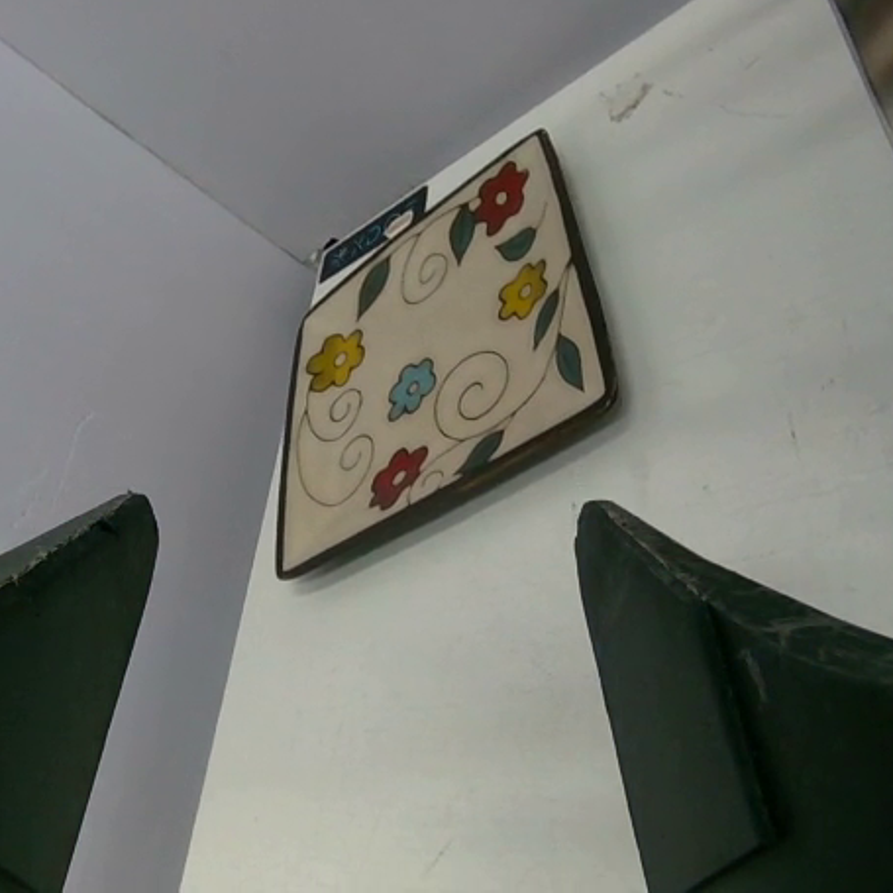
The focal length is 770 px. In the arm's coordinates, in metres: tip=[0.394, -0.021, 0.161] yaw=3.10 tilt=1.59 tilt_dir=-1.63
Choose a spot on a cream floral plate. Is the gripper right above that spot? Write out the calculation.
Cream floral plate: at (454, 362)
Where the gripper would land: (713, 723)
Gap right in the image ~ -0.083 m
Gap up in the image ~ 0.207 m
Image right, in the arm's axes = (cos(yaw), sin(yaw)) = (cos(3.10), sin(3.10)) = (-0.999, 0.042)
Image up, in the arm's axes = (-sin(yaw), cos(yaw)) = (-0.042, -0.999)
Move = gap right * image right + gap up * image up = -0.083 * (-0.999, 0.042) + 0.207 * (-0.042, -0.999) = (0.074, -0.210) m
Goal = tip + move = (0.394, -0.021) + (0.074, -0.210) = (0.468, -0.231) m
Length of the move = sqrt(0.074**2 + (-0.210)**2) = 0.223 m
Lined up (within 0.02 m)? 0.223 >= 0.02, so no
